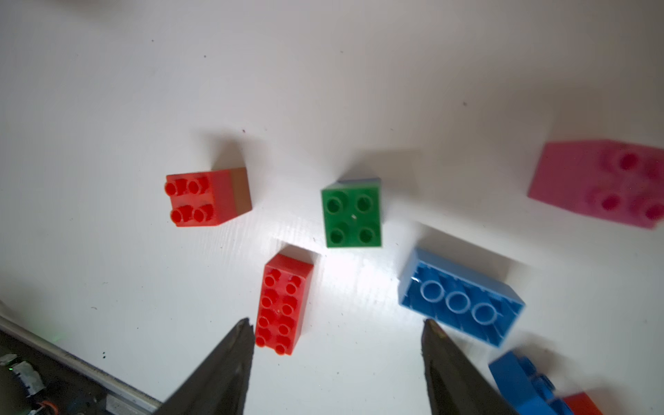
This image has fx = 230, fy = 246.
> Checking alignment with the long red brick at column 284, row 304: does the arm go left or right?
That's left.
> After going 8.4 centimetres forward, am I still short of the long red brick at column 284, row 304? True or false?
False.
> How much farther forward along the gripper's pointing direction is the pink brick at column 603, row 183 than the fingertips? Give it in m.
Still 0.034 metres.
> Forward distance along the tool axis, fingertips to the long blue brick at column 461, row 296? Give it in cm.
Around 4.0 centimetres forward.
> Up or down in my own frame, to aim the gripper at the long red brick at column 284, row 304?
The gripper should go down.
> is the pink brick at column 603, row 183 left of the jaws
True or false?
False.
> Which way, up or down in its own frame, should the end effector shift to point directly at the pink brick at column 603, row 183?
Move up.
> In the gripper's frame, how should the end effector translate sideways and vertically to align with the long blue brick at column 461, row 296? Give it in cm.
It's 7.4 centimetres right and 2.1 centimetres down.
